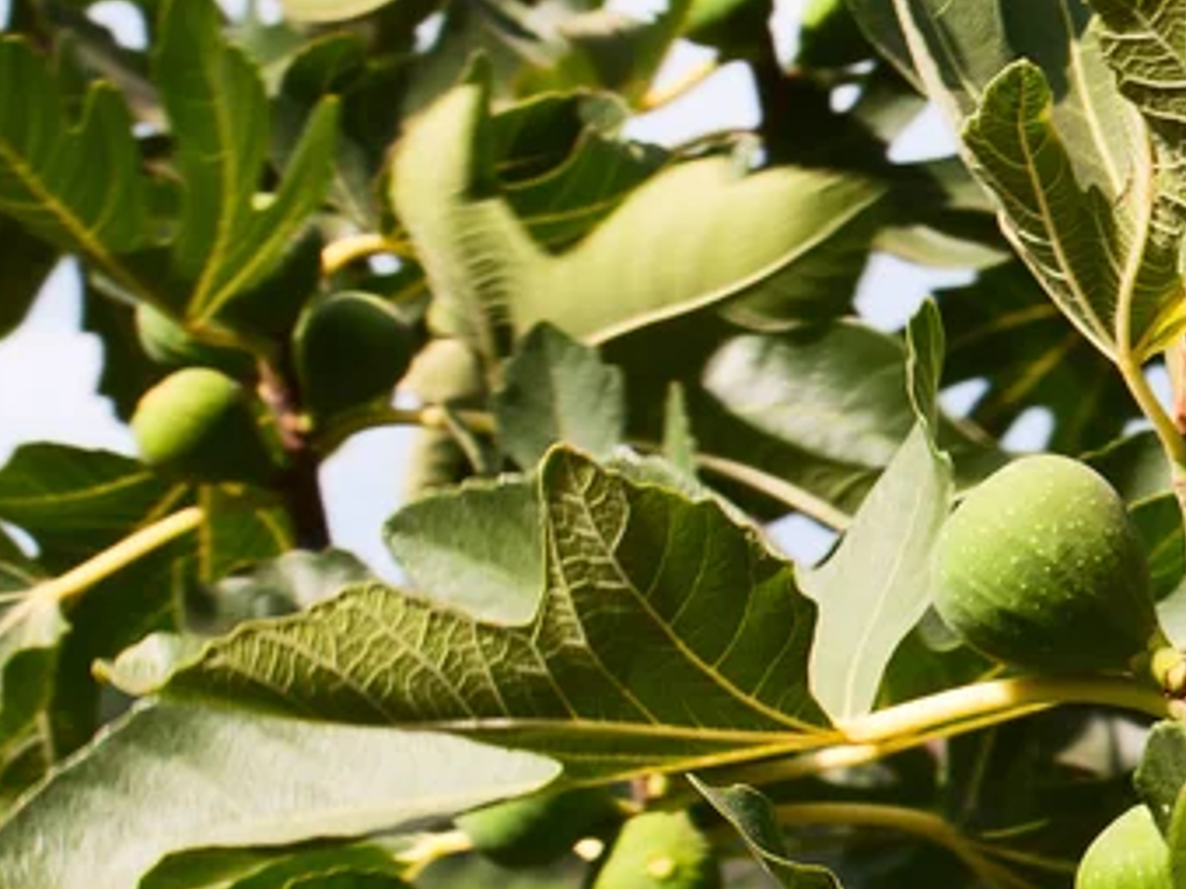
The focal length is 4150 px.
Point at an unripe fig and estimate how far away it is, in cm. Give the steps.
Position in the image: (1047, 572)
Edge pixels: (963, 498), (1138, 656)
Apparent span = √((1138 - 963)² + (656 - 498)²) = 236 px
Physical span ≈ 3.9 cm
Distance = focal length · physical span / apparent span = 4150 · 3.9 / 236 = 68.6 cm
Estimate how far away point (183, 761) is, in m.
0.788
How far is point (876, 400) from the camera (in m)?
0.994
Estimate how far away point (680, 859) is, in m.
0.866
